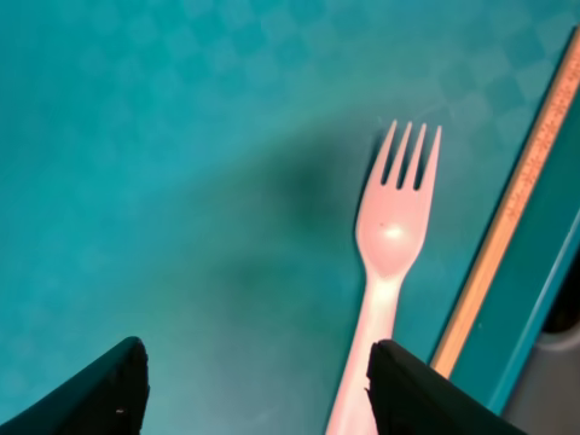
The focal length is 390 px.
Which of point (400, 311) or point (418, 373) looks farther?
point (400, 311)

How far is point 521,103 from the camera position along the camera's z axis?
0.490ft

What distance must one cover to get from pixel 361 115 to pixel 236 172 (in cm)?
5.4

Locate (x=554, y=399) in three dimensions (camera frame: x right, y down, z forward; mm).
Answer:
(82, 57, 130)

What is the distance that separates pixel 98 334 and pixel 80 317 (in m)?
0.011

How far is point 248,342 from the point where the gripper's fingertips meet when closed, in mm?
70

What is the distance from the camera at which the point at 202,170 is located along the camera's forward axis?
159mm

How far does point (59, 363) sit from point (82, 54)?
137 mm

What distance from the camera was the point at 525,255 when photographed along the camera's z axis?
0.146 m

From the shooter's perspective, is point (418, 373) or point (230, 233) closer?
point (418, 373)

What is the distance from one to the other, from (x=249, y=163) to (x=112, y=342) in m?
0.099

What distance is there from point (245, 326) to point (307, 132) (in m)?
0.083

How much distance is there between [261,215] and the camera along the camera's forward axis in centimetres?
15.9

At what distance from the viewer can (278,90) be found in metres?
0.155

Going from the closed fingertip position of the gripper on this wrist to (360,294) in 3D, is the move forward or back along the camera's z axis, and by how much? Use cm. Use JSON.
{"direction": "forward", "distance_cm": 6.3}

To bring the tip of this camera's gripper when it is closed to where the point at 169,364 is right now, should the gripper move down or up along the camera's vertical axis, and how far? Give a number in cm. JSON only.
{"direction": "down", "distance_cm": 2.9}

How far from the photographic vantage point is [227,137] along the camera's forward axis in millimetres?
158

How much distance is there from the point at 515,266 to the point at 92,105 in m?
0.179

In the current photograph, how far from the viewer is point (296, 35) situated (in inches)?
6.04

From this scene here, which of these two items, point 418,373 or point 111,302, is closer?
point 418,373

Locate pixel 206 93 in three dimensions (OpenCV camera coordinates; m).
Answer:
(-0.034, -0.051, 0.157)

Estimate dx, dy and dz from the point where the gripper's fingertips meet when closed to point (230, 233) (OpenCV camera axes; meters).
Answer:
(-0.017, -0.028, 0.065)

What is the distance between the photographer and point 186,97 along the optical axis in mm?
158

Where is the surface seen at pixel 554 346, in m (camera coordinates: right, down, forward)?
(0.086, 0.042, 0.136)

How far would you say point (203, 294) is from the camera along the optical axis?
0.532ft
